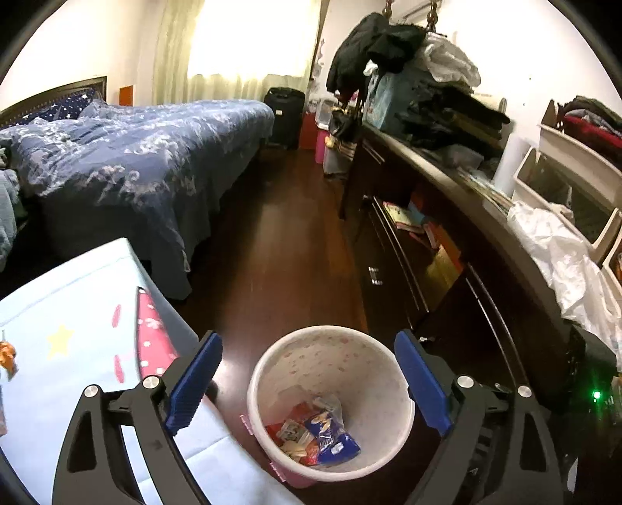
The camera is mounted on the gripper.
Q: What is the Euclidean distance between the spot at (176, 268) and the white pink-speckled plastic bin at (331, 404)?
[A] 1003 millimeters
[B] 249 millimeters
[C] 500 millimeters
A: C
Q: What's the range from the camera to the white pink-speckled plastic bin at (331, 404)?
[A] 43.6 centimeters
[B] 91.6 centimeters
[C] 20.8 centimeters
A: A
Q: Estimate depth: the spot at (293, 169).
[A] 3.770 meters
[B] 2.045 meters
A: B
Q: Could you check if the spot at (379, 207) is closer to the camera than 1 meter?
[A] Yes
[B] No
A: A
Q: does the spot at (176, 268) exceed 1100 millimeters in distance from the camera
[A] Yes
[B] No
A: B
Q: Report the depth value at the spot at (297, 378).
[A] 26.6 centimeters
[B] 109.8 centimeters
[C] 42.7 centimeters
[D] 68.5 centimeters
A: C
